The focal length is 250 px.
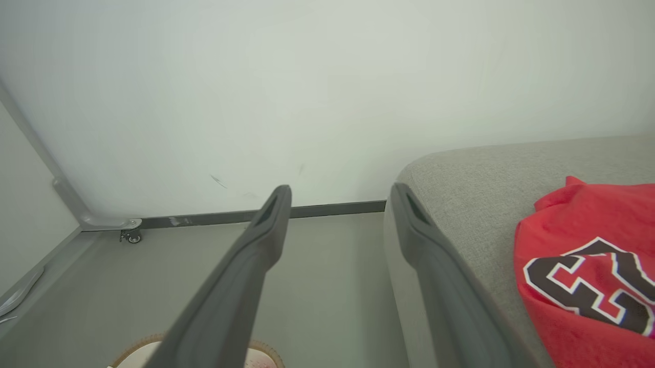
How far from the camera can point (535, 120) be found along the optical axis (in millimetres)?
684

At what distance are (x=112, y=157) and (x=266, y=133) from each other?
1.581ft

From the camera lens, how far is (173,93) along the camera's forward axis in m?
0.65

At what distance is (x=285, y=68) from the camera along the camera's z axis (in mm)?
613

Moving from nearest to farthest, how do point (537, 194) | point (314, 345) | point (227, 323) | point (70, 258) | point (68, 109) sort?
point (227, 323) < point (537, 194) < point (314, 345) < point (68, 109) < point (70, 258)

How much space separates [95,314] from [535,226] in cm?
94.8

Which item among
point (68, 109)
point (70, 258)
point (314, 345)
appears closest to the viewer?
point (314, 345)

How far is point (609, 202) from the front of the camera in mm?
219

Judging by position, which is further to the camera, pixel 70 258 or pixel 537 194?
pixel 70 258

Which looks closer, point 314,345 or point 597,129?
point 314,345

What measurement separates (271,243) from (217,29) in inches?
25.38

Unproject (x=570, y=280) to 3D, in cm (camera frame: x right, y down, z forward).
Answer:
(18.2, 7.5, 18.3)

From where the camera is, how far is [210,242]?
2.691 ft

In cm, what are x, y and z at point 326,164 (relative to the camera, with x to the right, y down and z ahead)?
(-0.4, -4.9, 76.4)

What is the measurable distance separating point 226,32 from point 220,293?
0.66 meters

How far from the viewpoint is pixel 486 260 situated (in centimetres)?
26.4

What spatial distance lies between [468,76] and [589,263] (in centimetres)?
56.5

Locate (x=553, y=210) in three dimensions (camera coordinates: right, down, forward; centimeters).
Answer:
(22.4, 3.0, 24.8)

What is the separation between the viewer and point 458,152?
0.45 metres

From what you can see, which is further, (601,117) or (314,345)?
(601,117)

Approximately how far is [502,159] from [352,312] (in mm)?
449

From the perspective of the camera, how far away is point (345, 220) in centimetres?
85.3

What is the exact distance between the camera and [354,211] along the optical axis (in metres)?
0.86
